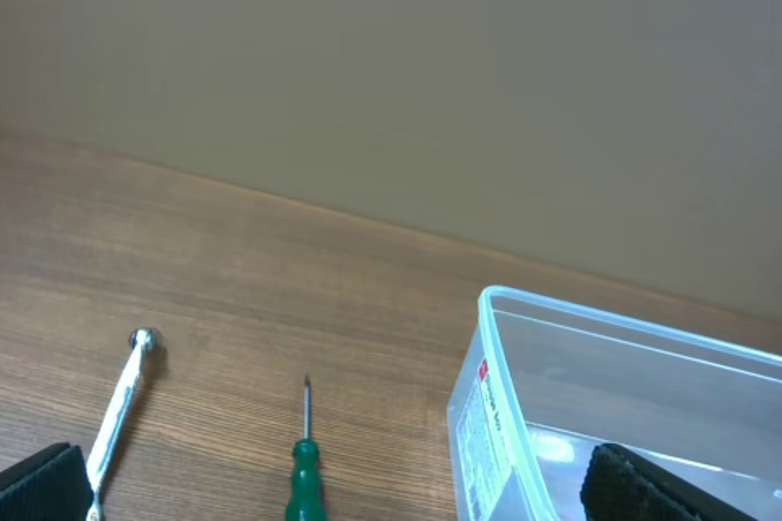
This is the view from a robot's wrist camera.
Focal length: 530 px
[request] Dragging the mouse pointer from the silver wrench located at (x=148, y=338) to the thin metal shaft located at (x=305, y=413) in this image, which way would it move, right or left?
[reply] right
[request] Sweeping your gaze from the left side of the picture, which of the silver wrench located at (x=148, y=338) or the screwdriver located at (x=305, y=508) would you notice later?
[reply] the screwdriver
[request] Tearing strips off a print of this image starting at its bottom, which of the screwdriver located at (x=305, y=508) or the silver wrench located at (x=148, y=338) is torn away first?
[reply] the screwdriver
